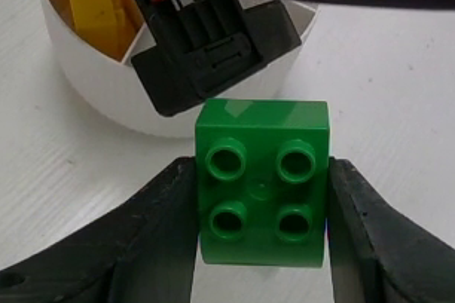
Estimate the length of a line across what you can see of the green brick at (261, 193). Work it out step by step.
Actual size: about 4.1 cm
Endpoints: (260, 265), (263, 102)
Size in the image = sqrt((263 - 260)^2 + (265 - 102)^2) = 163 px
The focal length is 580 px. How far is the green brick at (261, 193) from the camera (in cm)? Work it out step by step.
Depth = focal length * actual size / size in the image = 580 * 4.1 / 163 = 14.6 cm
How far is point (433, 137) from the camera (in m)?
0.398
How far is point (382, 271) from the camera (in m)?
0.077
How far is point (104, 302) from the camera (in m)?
0.072
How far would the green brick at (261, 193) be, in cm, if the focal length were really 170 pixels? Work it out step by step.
Depth = focal length * actual size / size in the image = 170 * 4.1 / 163 = 4.3 cm
